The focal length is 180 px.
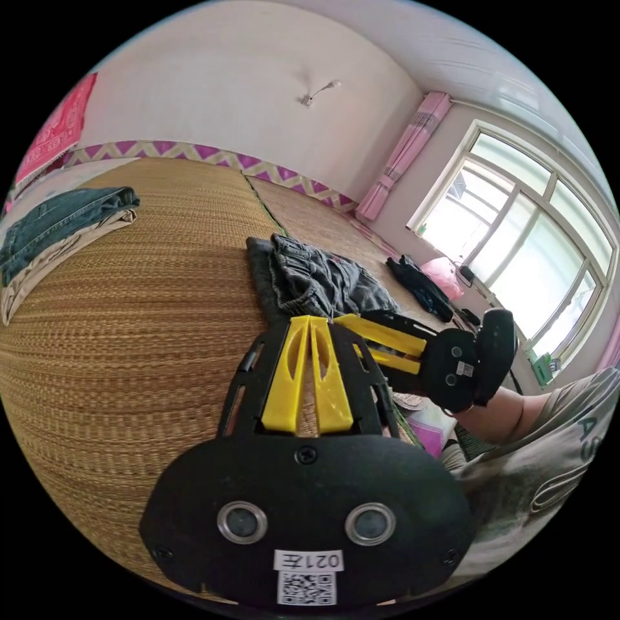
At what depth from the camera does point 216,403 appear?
0.628 feet

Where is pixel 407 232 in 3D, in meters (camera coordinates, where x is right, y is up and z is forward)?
(1.299, 1.151, 2.131)

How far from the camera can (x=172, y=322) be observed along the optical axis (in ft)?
0.752

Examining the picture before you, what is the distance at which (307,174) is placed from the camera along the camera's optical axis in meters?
1.962

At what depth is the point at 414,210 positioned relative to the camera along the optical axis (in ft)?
6.558

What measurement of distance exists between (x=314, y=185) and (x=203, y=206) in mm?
2130

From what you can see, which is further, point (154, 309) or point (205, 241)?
point (205, 241)

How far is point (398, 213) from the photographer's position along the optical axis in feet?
7.124

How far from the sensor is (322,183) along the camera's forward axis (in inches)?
84.34

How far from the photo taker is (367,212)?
236.9cm

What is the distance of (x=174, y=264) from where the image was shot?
0.990 feet

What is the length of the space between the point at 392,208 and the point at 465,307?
5.520 feet

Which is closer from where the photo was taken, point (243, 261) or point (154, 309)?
point (154, 309)

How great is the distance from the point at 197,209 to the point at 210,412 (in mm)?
681

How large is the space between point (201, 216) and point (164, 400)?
0.588 meters

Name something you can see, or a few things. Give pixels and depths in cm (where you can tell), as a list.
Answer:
- pink curtain (407,155)
- window (516,245)
- jeans (323,278)
- woven straw mat (128,323)
- beige garment (38,271)
- small dark garment (420,284): 101.5 cm

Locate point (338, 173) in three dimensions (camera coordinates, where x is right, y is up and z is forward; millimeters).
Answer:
(365, 2029, 2092)

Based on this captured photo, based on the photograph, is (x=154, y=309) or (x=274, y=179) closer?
(x=154, y=309)
